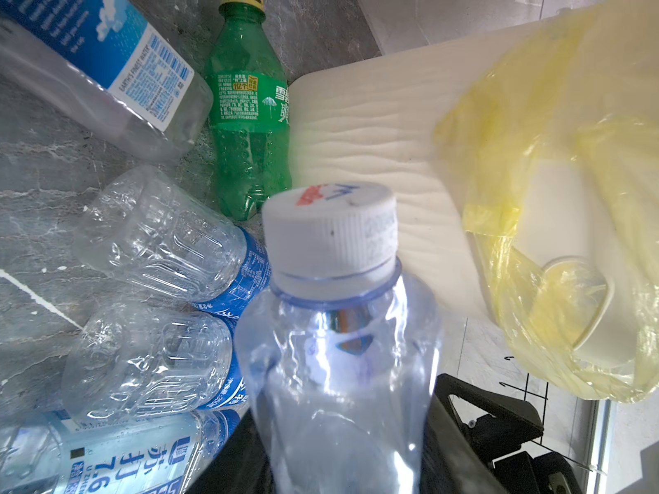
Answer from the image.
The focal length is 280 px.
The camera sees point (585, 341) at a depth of 15.1 cm.
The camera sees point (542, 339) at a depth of 16.7 cm.
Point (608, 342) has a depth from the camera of 14.4 cm.
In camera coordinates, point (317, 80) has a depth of 26.7 cm.
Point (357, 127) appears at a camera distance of 21.5 cm.
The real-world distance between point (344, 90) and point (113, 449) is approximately 27.4 cm.
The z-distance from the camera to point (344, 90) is 23.4 cm.
